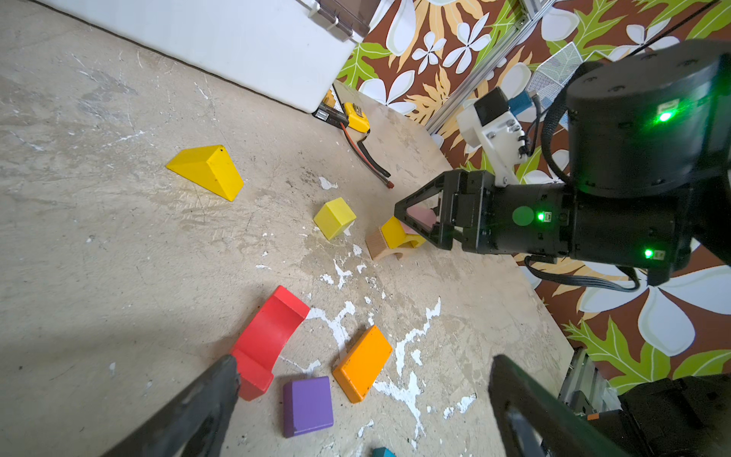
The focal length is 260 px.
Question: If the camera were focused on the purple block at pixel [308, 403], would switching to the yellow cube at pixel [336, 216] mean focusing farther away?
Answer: Yes.

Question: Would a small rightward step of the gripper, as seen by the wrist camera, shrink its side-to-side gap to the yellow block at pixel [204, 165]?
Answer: No.

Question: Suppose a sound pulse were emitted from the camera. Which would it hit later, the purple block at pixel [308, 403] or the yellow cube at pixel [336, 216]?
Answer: The yellow cube.

